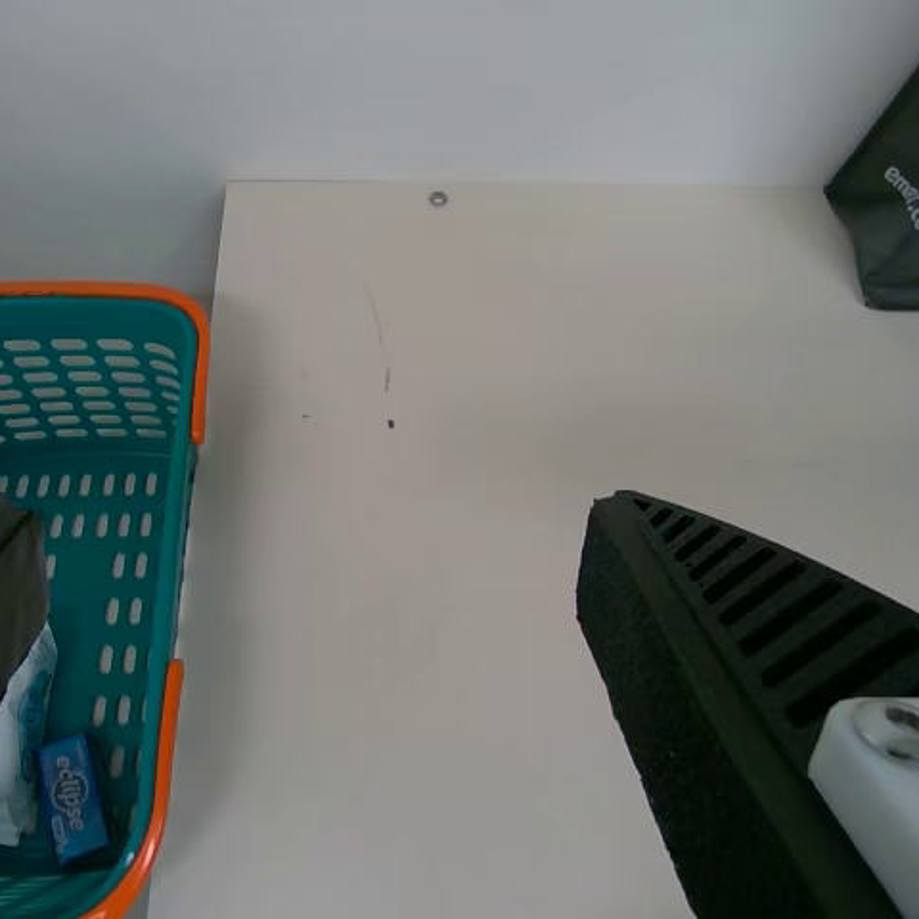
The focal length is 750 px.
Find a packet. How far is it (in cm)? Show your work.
Position in the image: (73, 797)
Endpoints: (56, 741), (81, 857)
Apparent size = sqrt((81 - 56)^2 + (857 - 741)^2) = 119 px
Actual size ≈ 7.7 cm
Depth = focal length * actual size / apparent size = 750 * 7.7 / 119 = 48.5 cm
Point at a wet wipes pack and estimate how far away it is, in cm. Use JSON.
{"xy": [10, 757], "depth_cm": 49.3}
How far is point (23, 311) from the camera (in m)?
0.510
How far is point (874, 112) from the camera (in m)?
0.550
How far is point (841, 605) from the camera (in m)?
0.082
